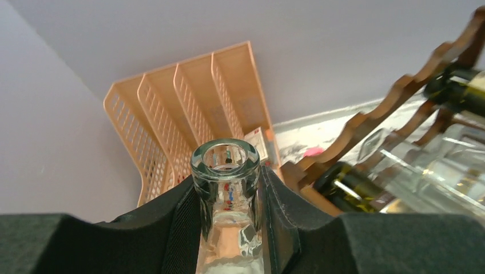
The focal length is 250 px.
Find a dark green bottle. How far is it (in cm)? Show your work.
Location: (455, 88)
Endpoints: (452, 110), (469, 69)
Size in the image = √((469 − 452)² + (110 − 69)²) = 44 px
Actual size ≈ 6.9 cm
Distance from the camera = focal length × actual size / size in the image = 250 × 6.9 / 44 = 39.2 cm
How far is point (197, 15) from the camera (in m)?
0.50
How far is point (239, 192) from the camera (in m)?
0.11
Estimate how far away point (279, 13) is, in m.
0.51
